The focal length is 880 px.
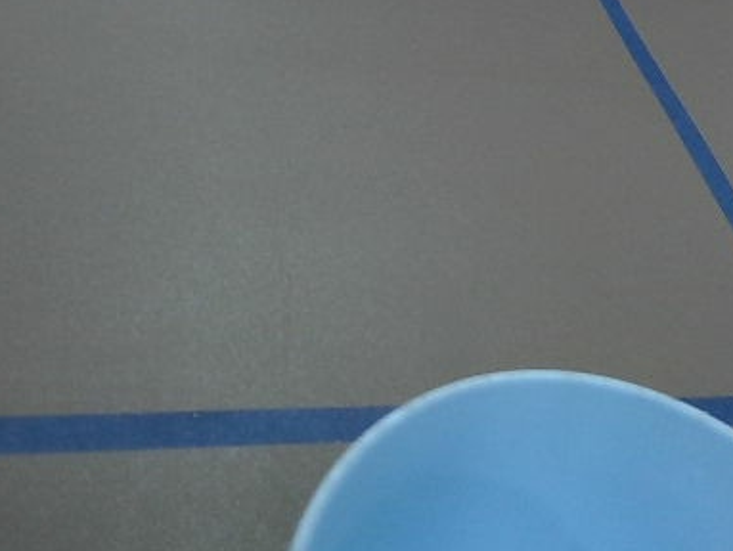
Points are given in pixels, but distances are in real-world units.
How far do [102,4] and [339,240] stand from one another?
14.8cm

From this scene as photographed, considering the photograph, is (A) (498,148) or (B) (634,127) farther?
(B) (634,127)

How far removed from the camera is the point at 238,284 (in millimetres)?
247

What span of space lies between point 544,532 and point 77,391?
0.393ft

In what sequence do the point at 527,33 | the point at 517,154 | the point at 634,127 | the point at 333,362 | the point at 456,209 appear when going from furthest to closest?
1. the point at 527,33
2. the point at 634,127
3. the point at 517,154
4. the point at 456,209
5. the point at 333,362

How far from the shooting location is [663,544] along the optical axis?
5.50 inches

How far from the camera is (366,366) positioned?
23.2 centimetres

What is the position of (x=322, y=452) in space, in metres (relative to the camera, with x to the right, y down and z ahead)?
(-0.010, 0.042, 0.212)

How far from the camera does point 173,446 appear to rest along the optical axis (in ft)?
0.68

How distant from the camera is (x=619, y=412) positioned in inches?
5.09

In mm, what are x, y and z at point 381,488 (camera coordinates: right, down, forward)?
(2, 33, 136)

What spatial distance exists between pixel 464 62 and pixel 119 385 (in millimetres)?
196

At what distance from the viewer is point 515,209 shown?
0.29 meters

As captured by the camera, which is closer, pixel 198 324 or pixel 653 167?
pixel 198 324

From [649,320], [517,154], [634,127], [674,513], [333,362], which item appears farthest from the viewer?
[634,127]

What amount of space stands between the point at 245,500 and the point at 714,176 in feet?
0.69

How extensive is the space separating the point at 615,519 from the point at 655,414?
2.6 centimetres

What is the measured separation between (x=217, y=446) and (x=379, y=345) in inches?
2.04

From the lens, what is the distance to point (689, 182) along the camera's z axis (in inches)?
12.21

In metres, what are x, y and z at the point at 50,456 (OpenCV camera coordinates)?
(-0.070, 0.040, 0.203)

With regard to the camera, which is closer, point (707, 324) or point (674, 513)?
point (674, 513)

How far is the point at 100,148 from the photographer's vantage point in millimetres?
280

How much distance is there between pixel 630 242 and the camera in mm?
282
